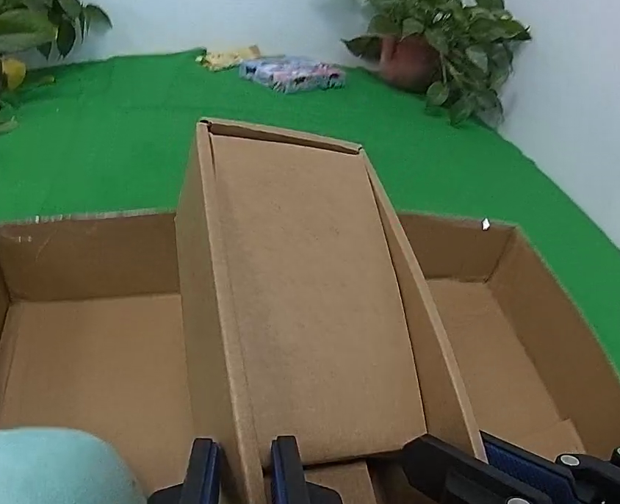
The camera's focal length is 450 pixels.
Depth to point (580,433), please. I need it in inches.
11.9 inches
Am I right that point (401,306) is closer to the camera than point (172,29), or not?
yes
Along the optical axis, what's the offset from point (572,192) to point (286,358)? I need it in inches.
-23.7 inches
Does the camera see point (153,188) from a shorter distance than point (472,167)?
yes
